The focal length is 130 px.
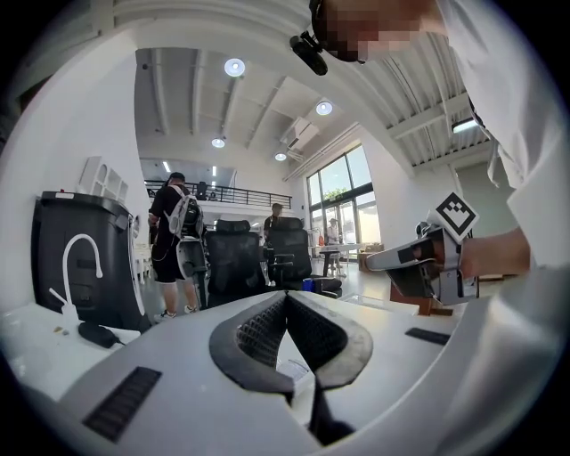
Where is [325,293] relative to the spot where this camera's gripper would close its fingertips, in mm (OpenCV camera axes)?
(177, 248, 434)

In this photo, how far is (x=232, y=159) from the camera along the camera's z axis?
5.426m

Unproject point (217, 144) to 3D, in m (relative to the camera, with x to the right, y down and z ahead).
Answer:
(-2.469, -3.034, 4.265)

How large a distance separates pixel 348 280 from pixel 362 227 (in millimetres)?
2337

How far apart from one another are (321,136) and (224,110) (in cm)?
392.4

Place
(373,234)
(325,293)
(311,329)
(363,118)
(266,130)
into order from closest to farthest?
(311,329) < (325,293) < (363,118) < (373,234) < (266,130)

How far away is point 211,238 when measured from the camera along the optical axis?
1.157 m

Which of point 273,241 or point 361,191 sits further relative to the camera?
point 361,191

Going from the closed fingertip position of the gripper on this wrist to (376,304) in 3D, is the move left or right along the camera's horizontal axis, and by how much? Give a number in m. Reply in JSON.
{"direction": "right", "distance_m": 0.492}

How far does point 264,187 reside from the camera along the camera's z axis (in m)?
6.345

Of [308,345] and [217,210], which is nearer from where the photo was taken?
[308,345]

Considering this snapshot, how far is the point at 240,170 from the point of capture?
18.649 ft

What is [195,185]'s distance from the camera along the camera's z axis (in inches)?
190.66

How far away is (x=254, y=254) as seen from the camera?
128.0cm

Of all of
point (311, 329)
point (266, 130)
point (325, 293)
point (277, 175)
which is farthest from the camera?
point (277, 175)

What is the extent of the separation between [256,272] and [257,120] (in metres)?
5.692

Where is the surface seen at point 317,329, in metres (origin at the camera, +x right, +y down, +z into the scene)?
(0.022, 0.068, 0.073)

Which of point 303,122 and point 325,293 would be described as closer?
point 325,293

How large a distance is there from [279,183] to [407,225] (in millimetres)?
5717

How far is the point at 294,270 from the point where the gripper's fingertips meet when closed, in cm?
144.1

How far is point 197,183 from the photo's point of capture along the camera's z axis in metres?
5.017

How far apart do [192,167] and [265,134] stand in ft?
11.151

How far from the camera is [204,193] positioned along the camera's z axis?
16.363ft

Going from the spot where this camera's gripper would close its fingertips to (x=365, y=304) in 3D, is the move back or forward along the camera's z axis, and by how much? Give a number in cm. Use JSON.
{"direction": "forward", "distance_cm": 50.0}

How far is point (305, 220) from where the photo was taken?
629.9 centimetres

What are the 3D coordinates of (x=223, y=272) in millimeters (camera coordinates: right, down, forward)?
(-513, 399, 1060)

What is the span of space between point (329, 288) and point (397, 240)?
343.4 centimetres
